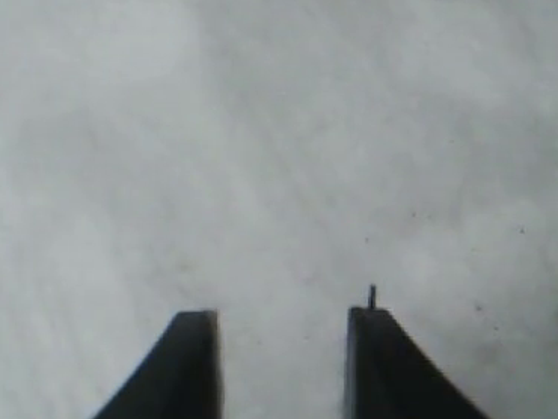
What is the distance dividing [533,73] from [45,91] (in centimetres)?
15.6

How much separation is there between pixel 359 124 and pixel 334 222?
0.032m

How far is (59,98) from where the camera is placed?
0.783ft

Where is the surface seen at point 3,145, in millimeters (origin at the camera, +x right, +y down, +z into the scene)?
(-88, -21, 238)

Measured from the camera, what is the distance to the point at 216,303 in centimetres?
23.1

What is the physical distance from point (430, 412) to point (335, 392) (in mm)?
145

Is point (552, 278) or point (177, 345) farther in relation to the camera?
point (552, 278)

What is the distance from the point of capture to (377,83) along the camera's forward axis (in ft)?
0.770

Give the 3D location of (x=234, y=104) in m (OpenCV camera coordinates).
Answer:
(-0.014, -0.034, 0.236)

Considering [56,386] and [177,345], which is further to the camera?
[56,386]

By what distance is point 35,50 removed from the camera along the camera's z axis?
0.241 m

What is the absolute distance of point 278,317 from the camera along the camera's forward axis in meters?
0.229

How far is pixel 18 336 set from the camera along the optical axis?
23.2 centimetres

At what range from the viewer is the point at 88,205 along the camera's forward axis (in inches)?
9.26

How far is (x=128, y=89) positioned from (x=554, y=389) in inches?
6.24

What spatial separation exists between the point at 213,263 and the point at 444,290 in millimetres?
71

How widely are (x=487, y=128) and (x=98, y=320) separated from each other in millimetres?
134

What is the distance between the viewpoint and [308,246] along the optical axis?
231mm

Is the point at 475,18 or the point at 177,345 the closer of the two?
the point at 177,345

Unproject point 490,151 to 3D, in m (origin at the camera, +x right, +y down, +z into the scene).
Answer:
(0.066, -0.018, 0.231)

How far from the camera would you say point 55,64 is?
0.240 meters
